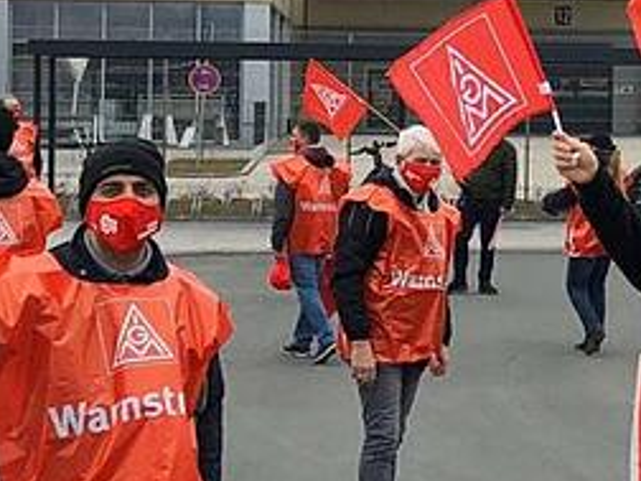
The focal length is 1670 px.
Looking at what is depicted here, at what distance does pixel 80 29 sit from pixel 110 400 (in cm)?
3534

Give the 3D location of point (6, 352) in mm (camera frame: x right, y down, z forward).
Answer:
(-755, 268, 4020)

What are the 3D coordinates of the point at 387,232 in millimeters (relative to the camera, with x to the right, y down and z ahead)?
(289, -34, 7152)

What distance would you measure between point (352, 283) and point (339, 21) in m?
40.2

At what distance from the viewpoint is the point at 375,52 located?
2816cm

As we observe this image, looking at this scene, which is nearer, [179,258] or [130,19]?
[179,258]

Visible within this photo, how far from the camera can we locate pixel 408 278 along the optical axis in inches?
281

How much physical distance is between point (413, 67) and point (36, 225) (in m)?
1.84

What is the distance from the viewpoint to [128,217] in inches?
163

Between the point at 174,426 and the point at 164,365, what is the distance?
0.15m

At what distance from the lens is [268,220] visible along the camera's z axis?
87.9 feet

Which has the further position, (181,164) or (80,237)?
(181,164)

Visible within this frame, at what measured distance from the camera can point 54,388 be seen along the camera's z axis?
158 inches

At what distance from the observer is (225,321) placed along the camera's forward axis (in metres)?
4.31

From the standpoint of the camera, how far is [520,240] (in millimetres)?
24455

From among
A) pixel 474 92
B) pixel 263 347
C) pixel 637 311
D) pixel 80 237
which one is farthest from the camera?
pixel 637 311

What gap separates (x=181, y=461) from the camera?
4116 mm

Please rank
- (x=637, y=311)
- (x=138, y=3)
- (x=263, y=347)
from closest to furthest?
(x=263, y=347) → (x=637, y=311) → (x=138, y=3)

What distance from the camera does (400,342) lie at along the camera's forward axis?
23.5ft

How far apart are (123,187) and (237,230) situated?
839 inches

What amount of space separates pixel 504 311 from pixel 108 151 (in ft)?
40.8

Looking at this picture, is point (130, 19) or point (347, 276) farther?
point (130, 19)

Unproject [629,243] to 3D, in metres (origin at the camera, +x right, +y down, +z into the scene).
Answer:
(0.81, 0.01, 4.38)
